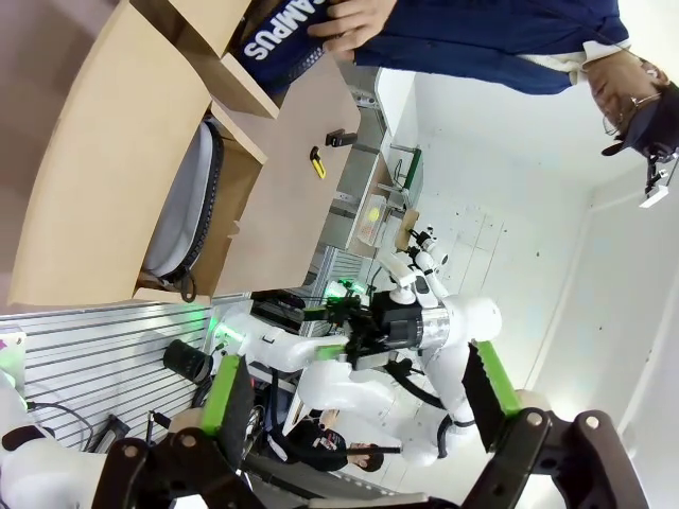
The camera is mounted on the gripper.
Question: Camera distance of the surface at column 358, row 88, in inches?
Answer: Roughly 55.0 in from the viewpoint.

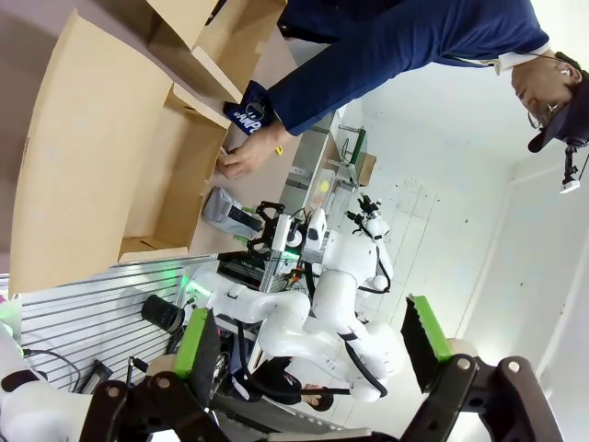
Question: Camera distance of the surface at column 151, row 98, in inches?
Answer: Roughly 13.1 in from the viewpoint.

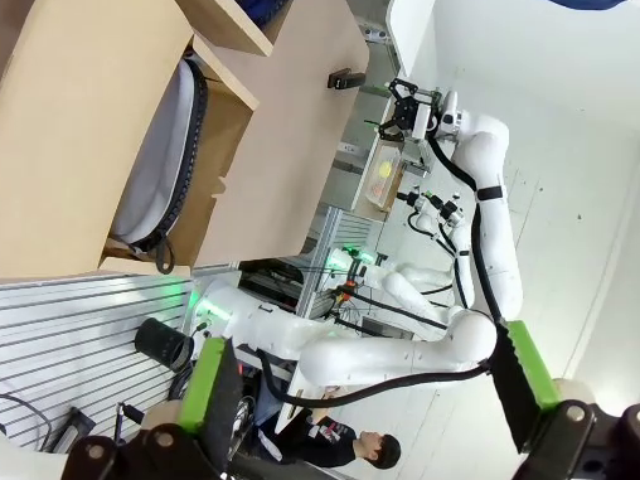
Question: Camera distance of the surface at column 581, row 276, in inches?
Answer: Roughly 131.6 in from the viewpoint.

